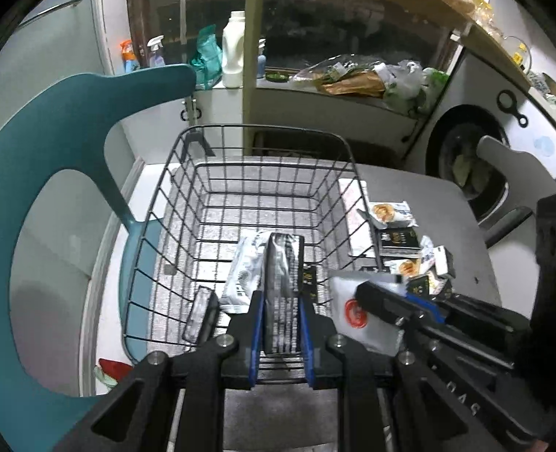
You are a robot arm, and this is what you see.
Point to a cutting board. I can't see the cutting board here.
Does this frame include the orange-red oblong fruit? No.
Depth reading at the white wrapper at x=244, y=275? I'd say 248 mm.
